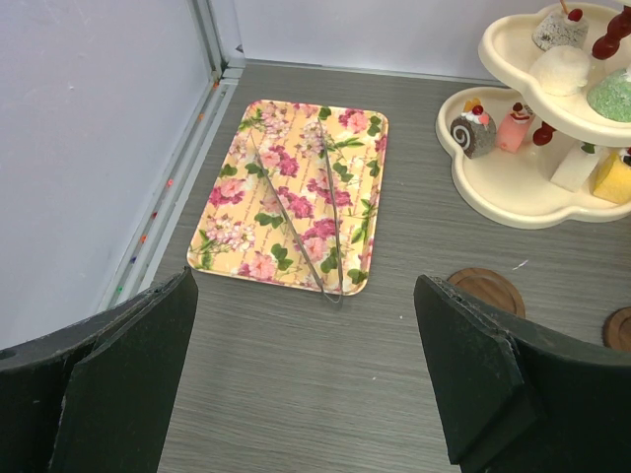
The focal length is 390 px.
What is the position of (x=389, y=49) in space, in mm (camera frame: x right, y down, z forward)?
(120, -309, 629)

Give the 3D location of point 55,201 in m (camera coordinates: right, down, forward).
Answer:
(-0.272, -0.039, 0.399)

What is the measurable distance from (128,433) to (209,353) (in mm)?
329

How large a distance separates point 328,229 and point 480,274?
0.184m

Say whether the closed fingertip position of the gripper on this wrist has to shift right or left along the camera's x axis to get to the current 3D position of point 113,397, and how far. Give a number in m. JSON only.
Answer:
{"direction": "left", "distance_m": 0.042}

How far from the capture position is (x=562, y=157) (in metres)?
0.513

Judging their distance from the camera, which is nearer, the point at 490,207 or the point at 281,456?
the point at 281,456

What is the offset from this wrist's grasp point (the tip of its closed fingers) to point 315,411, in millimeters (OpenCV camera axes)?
(3, 150, 226)

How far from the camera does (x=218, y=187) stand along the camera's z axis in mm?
515

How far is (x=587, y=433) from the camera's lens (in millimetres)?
62

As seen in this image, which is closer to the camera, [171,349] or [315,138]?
[171,349]

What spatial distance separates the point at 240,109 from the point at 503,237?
42.4 cm

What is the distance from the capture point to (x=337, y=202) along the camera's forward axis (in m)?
0.498

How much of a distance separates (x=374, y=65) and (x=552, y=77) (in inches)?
12.76

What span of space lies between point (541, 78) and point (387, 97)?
25.1cm

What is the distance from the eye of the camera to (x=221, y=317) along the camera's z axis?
427 mm

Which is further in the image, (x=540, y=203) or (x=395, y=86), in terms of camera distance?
(x=395, y=86)

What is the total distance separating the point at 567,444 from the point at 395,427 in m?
0.333

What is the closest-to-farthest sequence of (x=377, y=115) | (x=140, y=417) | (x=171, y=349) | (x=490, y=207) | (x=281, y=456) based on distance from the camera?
(x=140, y=417) → (x=171, y=349) → (x=281, y=456) → (x=490, y=207) → (x=377, y=115)

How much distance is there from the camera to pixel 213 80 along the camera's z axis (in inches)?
27.09

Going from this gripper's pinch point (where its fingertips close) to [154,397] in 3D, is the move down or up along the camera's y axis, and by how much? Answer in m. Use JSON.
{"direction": "down", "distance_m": 0.027}

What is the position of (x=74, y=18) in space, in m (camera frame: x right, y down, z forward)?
(-0.248, -0.226, 0.392)

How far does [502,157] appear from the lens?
20.92 inches

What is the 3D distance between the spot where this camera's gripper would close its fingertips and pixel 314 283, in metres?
0.294

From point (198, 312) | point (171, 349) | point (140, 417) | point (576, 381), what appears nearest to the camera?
point (576, 381)

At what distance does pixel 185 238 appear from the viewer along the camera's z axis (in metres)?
0.482

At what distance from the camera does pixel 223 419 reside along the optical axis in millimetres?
374
